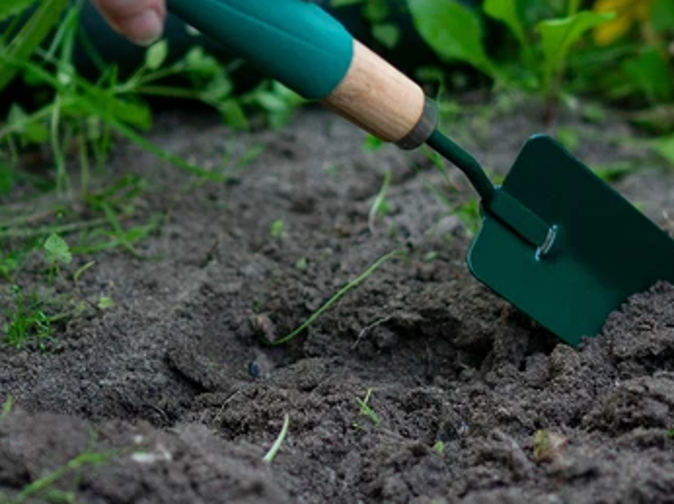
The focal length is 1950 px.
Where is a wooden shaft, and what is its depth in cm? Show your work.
Pixel: (382, 100)
Edges: (347, 72), (427, 137)
Size in pixels = √((427 − 347)² + (137 − 72)²) = 103 px
True size ≈ 3.5 cm
Depth = focal length × true size ÷ size in pixels = 1950 × 3.5 ÷ 103 = 66.3 cm
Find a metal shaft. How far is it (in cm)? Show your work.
Pixel: (497, 197)
Edges: (431, 133), (550, 250)
Size in pixels = √((550 − 431)² + (250 − 133)²) = 167 px
True size ≈ 6.2 cm
Depth = focal length × true size ÷ size in pixels = 1950 × 6.2 ÷ 167 = 72.4 cm
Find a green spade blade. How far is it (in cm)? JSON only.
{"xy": [579, 246], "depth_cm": 72.8}
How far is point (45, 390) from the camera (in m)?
0.677
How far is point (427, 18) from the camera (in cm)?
88.3
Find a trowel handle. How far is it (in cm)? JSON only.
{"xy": [277, 28], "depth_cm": 63.6}
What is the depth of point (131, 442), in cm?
60.6
